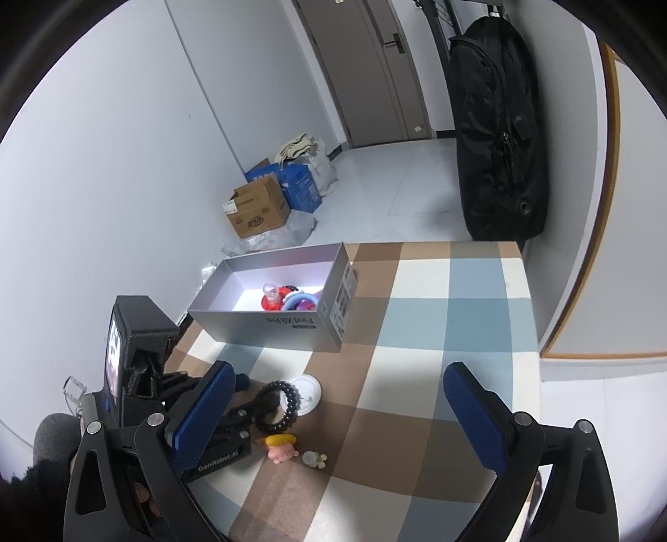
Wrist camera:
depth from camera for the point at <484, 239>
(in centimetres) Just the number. 44.3
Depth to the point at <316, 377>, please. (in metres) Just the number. 0.231
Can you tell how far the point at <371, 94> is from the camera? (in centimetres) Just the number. 184.5
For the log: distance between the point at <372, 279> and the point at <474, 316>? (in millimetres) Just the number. 127
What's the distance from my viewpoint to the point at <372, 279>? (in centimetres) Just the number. 30.4
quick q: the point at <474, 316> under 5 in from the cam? Nope
